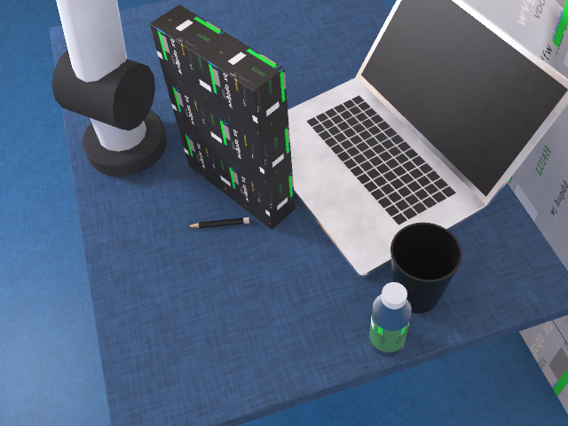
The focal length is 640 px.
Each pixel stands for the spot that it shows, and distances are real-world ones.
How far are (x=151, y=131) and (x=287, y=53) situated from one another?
325mm

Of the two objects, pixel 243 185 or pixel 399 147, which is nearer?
pixel 243 185

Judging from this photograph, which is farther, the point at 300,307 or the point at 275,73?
the point at 300,307

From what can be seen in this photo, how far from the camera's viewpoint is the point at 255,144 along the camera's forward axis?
852 millimetres

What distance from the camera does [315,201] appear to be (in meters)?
1.016

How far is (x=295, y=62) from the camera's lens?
4.023ft

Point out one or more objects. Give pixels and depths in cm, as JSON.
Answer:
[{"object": "laptop", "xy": [421, 129], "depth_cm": 107.4}, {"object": "cup", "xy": [424, 262], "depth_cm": 91.3}, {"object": "box", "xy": [228, 113], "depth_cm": 85.1}, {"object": "pen", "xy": [221, 223], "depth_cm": 100.6}]

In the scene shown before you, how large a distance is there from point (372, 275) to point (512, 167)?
263 mm

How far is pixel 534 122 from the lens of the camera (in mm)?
922

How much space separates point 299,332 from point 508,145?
1.357 feet

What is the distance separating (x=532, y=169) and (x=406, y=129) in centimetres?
37.2

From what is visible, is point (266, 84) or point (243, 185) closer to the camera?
point (266, 84)

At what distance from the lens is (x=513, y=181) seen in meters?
1.402

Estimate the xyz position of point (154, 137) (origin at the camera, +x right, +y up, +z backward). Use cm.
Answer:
(-21.9, 12.8, -108.6)

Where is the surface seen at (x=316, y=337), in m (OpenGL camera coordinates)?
(0.045, -0.173, -0.892)

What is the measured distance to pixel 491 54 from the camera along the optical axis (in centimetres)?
96.5

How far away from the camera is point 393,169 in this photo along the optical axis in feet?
3.426

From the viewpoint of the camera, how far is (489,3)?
4.234 ft
